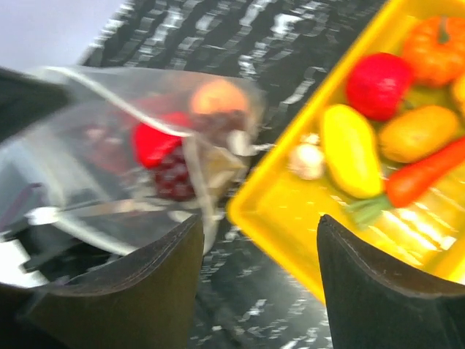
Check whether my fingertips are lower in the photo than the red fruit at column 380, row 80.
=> yep
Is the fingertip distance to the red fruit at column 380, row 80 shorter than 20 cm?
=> nope
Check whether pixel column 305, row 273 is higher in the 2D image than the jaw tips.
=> nope
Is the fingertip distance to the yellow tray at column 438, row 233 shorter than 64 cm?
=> yep
